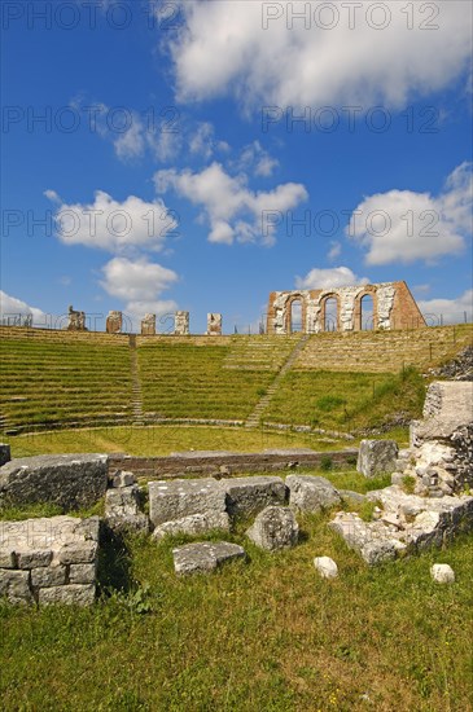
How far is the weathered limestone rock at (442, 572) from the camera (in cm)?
569.5
